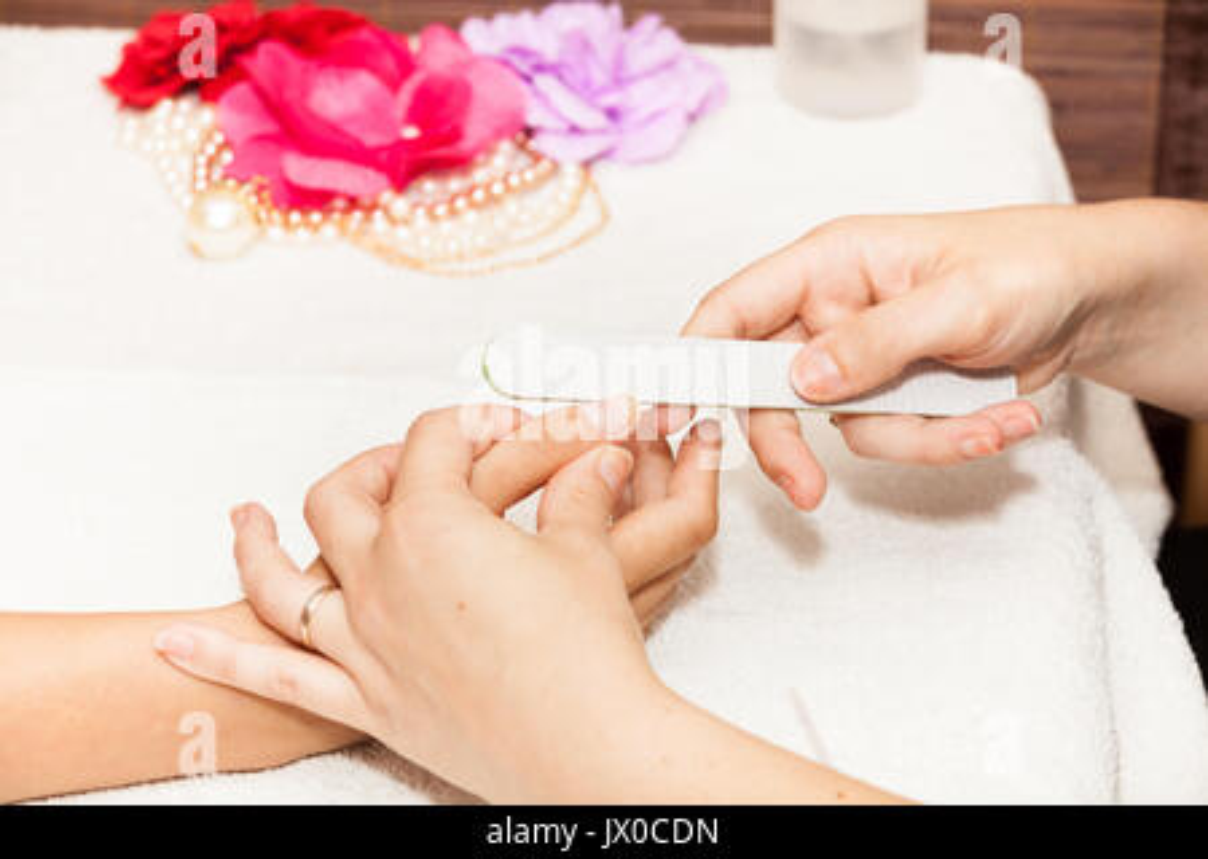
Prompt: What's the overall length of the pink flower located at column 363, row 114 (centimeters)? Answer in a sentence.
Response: At full length, the pink flower located at column 363, row 114 measures close to 11.7 centimetres.

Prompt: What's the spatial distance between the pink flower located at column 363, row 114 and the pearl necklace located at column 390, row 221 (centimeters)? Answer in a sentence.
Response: Between the pink flower located at column 363, row 114 and the pearl necklace located at column 390, row 221, the distance is 4.2 centimetres.

